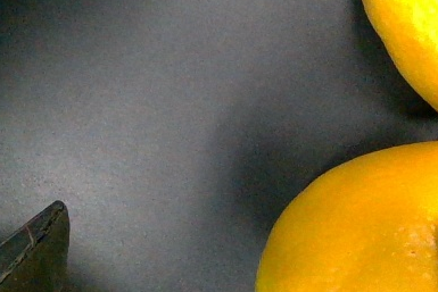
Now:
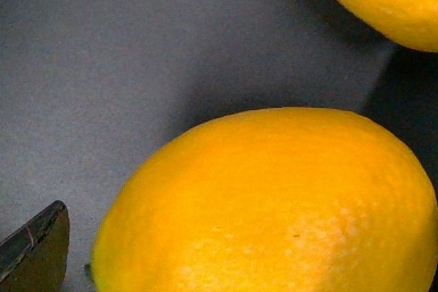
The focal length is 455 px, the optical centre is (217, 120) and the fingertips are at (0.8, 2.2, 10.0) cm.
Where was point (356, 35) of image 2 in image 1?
[415, 110]
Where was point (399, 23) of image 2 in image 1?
out of view
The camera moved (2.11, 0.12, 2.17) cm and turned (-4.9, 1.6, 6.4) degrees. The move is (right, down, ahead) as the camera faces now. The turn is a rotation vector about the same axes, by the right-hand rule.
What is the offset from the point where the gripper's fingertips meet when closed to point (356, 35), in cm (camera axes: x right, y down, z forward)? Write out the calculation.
Match in image 1: (415, 110)
Lens distortion: small
With the camera's turn undone = (415, 110) rotated by (4.9, -1.6, -6.4) degrees = (397, 50)
Disparity in x = 397 - 356 = 41 px
Pixels from centre = 397 - 217 = 180 px
Depth = (focal length * move right - pixels from centre * move ahead) / disparity = (455 * 2.11 - 180 * 2.17) / 41 = (960.05 - 390.6) / 41 = 569.45 / 41 = 13.9 cm
Right of the camera = (x - centre x) * depth / focal length = (356 - 217) * 13.9 / 455 = 4.2 cm
Down from the camera = (y - centre y) * depth / focal length = (35 - 120) * 13.9 / 455 = -2.6 cm
Offset = (right, down, depth) - fingertips = (4.2, -2.6, 13.9) - (0.8, 2.2, 10.0) = (3.4, -4.8, 3.9) cm
Between the fingers? no
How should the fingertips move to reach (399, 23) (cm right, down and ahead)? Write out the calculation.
Match in image 1: out of view, so can't triangulate
Depth by eye ≈ 10.2 cm
Right of the camera = (x - centre x) * depth / focal length = (399 - 217) * 10.2 / 455 = 4.1 cm
Down from the camera = (y - centre y) * depth / focal length = (23 - 120) * 10.2 / 455 = -2.2 cm
Offset = (right, down, depth) - fingertips = (4.1, -2.2, 10.2) - (0.8, 2.2, 10.0) = (3.3, -4.4, 0.2) cm
Between the fingers? no
